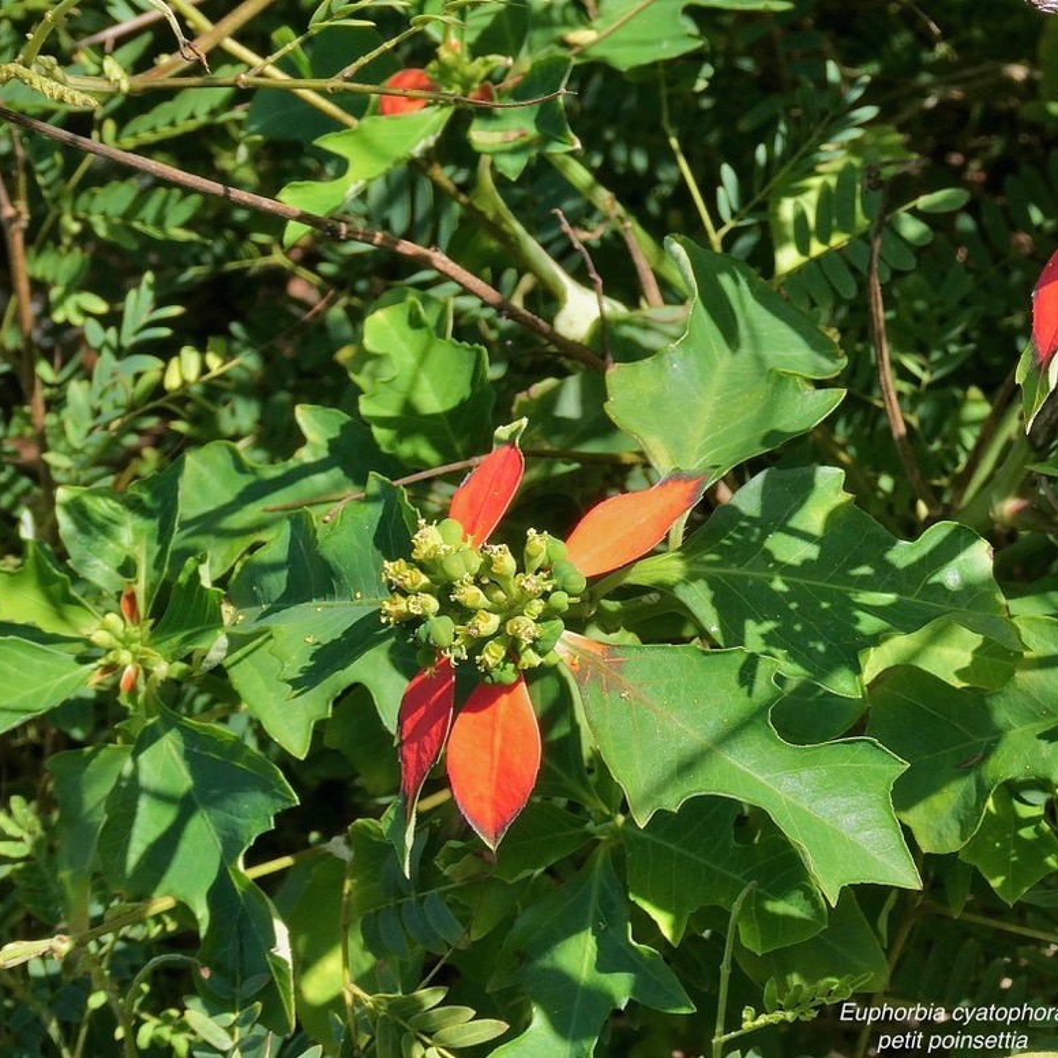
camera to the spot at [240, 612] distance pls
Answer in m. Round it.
Approx. 0.39 metres
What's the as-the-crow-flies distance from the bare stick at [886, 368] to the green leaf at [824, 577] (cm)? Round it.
Approx. 9 centimetres
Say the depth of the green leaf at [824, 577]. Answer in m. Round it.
Approx. 0.38 metres
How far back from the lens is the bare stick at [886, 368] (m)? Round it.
Approx. 0.46 metres
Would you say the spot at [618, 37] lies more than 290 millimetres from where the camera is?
Yes
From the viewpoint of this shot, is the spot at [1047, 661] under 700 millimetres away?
Yes
